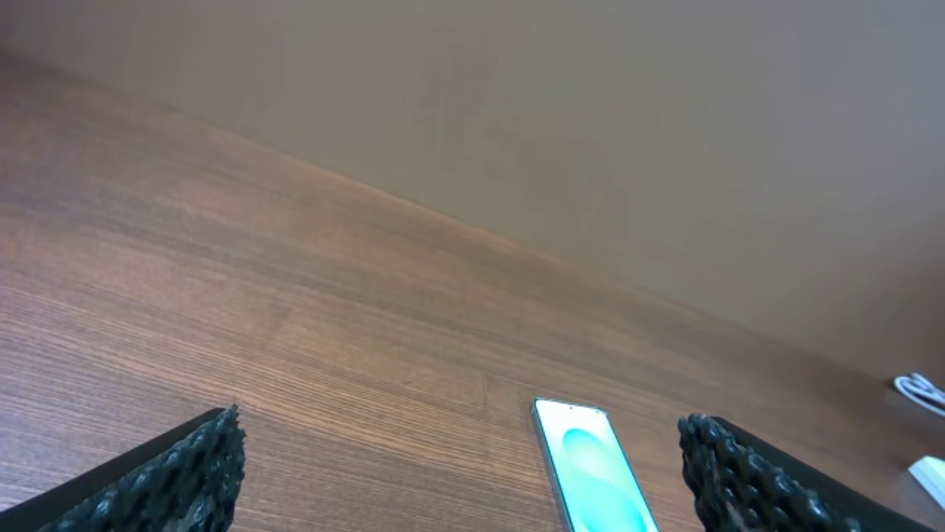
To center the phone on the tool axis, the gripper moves 0.087 m right and 0.211 m down.
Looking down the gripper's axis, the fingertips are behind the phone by 0.149 m.
